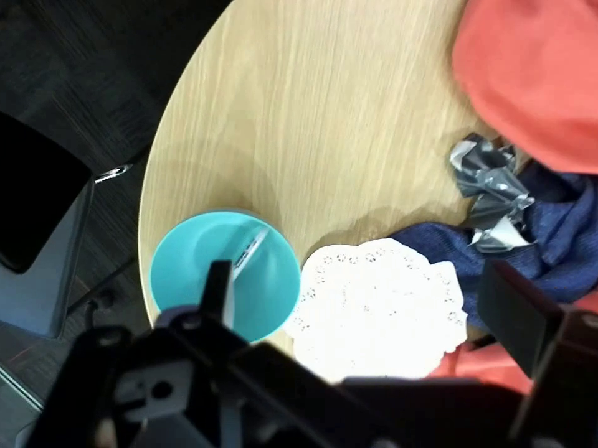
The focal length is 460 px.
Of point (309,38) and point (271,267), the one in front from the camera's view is point (309,38).
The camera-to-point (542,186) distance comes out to 52.2cm.
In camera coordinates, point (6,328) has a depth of 152.7cm.
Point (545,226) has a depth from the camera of 52.3cm.
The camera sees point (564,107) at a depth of 47.2cm.
